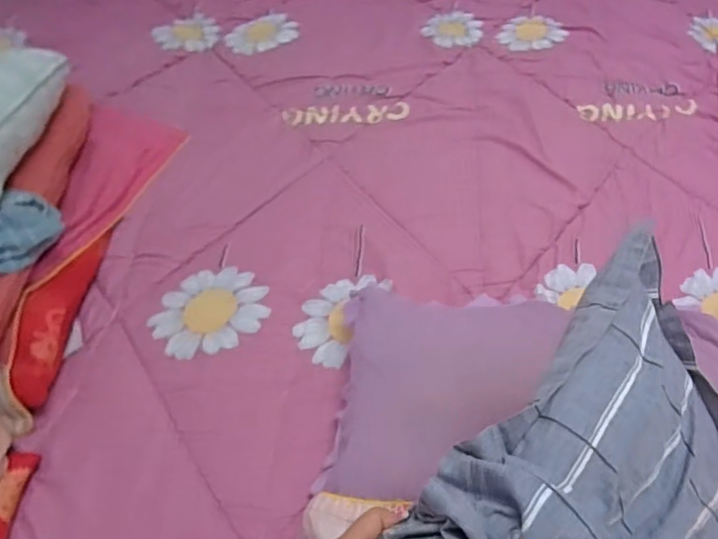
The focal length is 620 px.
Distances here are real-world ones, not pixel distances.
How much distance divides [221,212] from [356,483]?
2.086 ft

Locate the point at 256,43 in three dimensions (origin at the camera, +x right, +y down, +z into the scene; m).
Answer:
(-0.199, -0.471, 1.461)

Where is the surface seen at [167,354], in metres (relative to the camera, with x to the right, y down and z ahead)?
(-0.280, 0.136, 1.024)

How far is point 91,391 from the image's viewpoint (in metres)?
1.011

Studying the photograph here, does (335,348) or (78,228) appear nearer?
(335,348)

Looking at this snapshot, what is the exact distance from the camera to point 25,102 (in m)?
1.114

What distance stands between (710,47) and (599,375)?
1.125 m

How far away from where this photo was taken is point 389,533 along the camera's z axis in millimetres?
422

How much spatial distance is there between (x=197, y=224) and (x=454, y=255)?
46.3cm

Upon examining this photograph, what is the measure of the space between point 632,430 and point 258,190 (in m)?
0.913

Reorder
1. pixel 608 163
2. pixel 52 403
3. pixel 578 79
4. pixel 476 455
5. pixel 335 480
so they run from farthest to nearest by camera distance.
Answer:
pixel 578 79 > pixel 608 163 > pixel 52 403 > pixel 335 480 > pixel 476 455

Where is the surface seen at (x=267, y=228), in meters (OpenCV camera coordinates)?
(-0.148, -0.064, 1.164)

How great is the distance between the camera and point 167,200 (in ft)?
4.042

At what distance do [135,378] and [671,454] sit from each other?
0.791 meters

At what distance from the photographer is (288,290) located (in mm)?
1060

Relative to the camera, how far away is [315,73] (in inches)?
54.37

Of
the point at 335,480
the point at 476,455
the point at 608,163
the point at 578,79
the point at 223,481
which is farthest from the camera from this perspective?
the point at 578,79

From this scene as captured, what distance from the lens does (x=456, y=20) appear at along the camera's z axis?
143.8 centimetres

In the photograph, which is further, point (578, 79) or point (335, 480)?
point (578, 79)

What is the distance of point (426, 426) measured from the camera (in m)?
0.746

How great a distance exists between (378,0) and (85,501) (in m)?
1.183

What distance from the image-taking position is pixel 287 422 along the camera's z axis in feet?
3.007

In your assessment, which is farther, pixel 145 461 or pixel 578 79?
pixel 578 79
